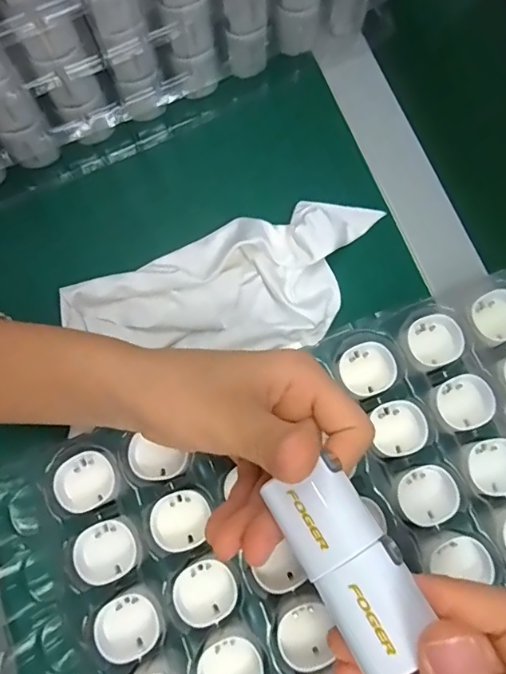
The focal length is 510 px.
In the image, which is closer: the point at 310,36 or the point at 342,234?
the point at 342,234

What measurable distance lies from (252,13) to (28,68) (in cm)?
13.9

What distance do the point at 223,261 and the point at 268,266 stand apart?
2.8 cm

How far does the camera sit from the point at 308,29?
13.71 inches

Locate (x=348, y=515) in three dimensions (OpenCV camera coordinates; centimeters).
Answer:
(3.3, 6.1, 17.4)

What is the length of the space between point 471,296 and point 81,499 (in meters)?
0.241

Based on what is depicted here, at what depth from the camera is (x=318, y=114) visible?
389 millimetres

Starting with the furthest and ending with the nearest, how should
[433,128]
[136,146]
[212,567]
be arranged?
[433,128] > [136,146] > [212,567]

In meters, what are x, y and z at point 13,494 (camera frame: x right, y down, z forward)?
(-0.136, 0.090, 0.294)

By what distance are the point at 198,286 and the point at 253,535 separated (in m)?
0.167

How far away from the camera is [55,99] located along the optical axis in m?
0.308

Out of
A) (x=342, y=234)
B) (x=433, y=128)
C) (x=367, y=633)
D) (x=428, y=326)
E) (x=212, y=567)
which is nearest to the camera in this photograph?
(x=367, y=633)

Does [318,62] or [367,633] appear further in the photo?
[318,62]

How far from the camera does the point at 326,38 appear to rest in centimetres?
35.7

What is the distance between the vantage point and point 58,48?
0.929ft

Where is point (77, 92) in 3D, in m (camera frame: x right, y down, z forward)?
(-0.106, -0.149, 0.310)

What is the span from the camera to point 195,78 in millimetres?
325

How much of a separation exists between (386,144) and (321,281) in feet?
0.486

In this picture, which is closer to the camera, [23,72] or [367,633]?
[367,633]

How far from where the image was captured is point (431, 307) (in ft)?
0.916

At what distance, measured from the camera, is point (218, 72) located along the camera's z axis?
0.334 meters

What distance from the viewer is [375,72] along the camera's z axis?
37.1cm

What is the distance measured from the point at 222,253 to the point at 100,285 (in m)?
0.078
